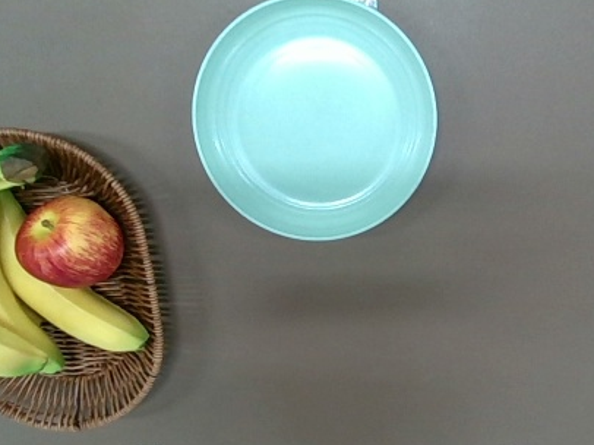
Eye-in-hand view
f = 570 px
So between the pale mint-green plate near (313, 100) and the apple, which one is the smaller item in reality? the apple
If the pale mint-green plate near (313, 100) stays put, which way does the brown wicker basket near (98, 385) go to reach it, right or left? right
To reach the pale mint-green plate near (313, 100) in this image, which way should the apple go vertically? up
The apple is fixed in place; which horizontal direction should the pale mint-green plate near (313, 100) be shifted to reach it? left
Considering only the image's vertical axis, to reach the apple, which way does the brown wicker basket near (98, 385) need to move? up
